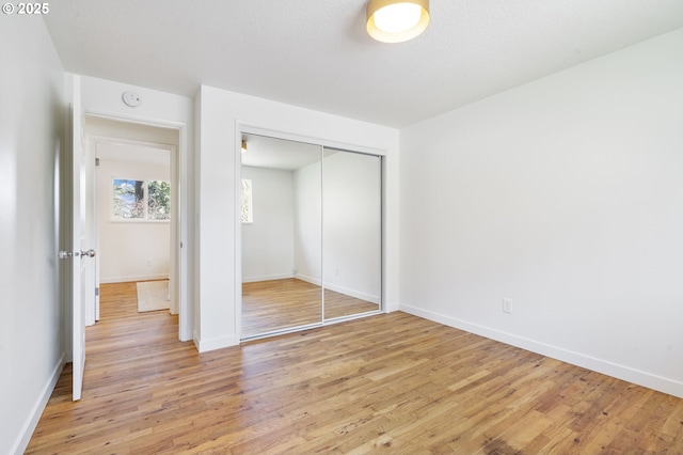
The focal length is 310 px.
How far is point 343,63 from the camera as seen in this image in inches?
98.3

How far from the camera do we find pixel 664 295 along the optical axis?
215 centimetres

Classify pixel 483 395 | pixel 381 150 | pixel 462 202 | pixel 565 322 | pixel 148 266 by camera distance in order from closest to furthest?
pixel 483 395 < pixel 565 322 < pixel 462 202 < pixel 381 150 < pixel 148 266

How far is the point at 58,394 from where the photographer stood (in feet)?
6.95

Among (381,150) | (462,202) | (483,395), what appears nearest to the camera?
(483,395)

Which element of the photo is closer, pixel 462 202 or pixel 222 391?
pixel 222 391

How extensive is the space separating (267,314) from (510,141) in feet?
10.1

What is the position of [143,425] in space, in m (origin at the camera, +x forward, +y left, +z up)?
(1.79, 1.13, -1.13)

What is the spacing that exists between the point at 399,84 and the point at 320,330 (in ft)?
8.53

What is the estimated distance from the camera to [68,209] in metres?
2.68

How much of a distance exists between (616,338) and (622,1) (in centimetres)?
224

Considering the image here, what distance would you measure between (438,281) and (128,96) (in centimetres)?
363

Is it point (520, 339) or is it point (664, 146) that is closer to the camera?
point (664, 146)

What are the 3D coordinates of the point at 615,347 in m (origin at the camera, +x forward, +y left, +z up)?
(2.36, -2.05, -0.90)

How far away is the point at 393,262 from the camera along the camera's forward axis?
4.18m

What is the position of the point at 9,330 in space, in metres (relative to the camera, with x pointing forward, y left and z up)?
(1.45, 1.53, -0.47)

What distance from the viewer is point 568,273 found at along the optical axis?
8.53ft

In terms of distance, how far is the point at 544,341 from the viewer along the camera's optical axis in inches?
109

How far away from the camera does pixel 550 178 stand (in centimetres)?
271

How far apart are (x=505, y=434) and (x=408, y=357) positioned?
105cm

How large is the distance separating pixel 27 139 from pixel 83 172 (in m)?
0.74

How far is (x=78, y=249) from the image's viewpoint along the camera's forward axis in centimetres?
203
